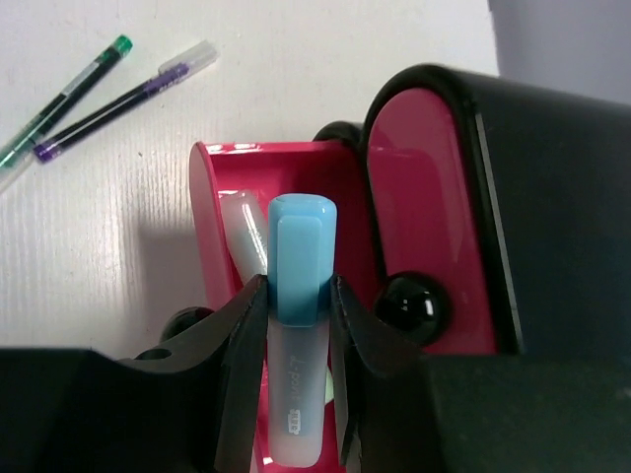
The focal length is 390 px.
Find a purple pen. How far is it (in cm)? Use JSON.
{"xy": [200, 56], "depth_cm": 28.1}
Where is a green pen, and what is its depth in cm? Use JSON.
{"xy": [16, 157], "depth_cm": 21.6}
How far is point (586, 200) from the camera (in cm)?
17.1
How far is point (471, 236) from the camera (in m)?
0.140
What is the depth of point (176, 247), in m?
0.256
